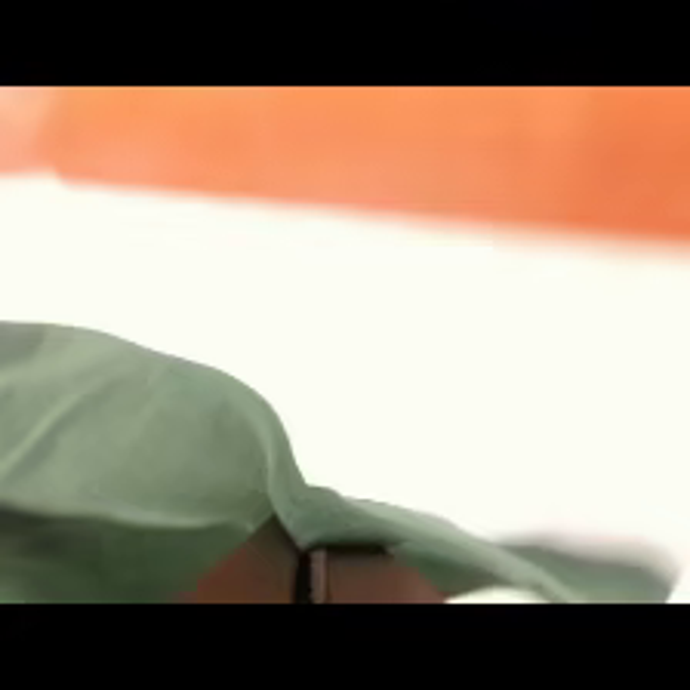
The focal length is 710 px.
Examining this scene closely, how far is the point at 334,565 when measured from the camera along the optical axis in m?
0.151

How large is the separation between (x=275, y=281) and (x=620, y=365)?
0.281m

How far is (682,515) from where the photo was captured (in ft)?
1.578

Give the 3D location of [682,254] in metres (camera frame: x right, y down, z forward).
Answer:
(0.286, -0.097, 0.530)

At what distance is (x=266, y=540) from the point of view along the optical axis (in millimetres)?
162

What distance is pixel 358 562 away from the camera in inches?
5.89

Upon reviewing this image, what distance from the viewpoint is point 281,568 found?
14.7 cm

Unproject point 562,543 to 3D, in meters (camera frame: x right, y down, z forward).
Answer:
(0.186, 0.114, 0.501)

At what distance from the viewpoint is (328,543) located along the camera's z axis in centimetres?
16.3

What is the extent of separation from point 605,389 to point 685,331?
6.8 cm

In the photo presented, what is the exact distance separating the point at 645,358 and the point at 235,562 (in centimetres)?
45.9

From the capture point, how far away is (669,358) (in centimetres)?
51.2

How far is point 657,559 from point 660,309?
18.1cm

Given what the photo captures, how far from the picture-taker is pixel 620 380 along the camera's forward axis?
20.56 inches

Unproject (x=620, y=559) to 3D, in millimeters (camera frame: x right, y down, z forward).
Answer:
(218, 120, 482)

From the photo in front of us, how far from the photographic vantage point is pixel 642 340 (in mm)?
523
